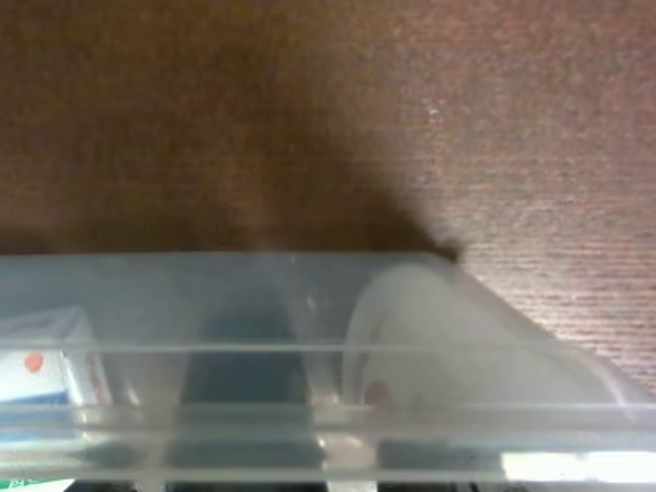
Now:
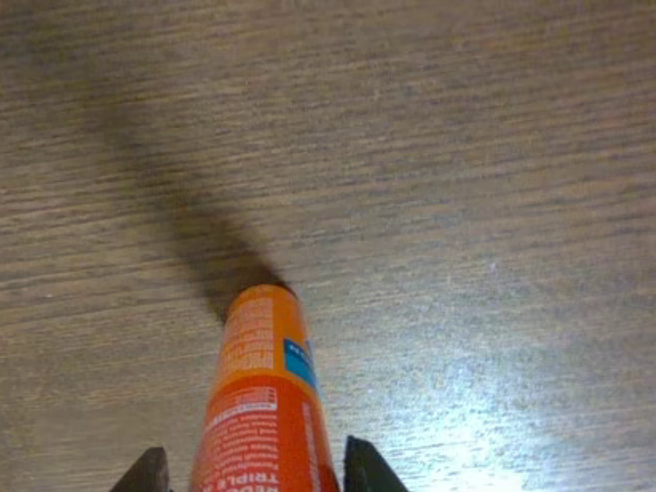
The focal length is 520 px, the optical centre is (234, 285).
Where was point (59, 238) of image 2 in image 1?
out of view
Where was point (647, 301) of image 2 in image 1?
out of view
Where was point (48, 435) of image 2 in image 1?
[655, 95]
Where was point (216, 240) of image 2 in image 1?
out of view
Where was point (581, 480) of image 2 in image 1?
out of view
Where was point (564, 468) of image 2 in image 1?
out of view
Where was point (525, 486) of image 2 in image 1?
out of view
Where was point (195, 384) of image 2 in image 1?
out of view
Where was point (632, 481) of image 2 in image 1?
out of view
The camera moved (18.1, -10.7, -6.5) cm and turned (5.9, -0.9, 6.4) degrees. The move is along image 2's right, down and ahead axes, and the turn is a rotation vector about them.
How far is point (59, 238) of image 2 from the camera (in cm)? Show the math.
Same point in image 1: out of view, so can't triangulate
Depth ≈ 18.3 cm
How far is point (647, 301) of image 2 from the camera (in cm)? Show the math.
Same point in image 1: out of view, so can't triangulate
Depth ≈ 18.6 cm
